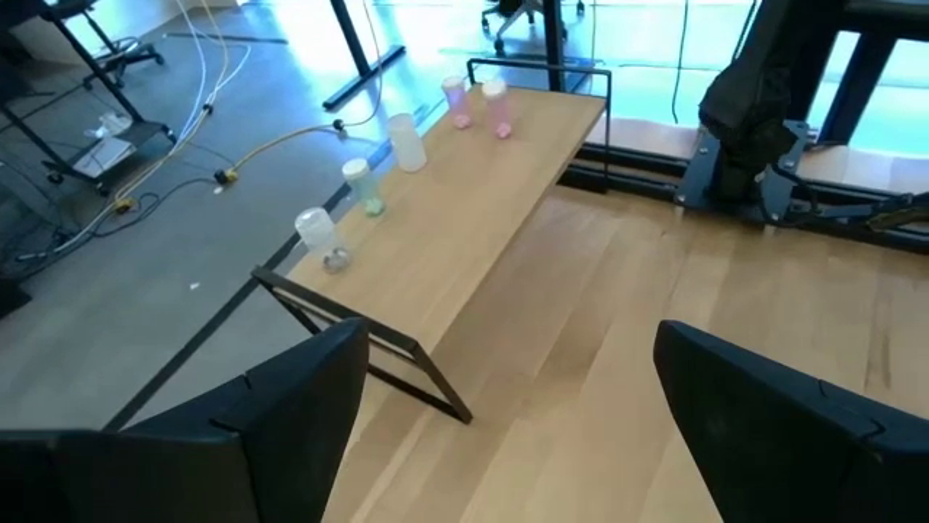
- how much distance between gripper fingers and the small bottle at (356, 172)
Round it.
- ~40 cm
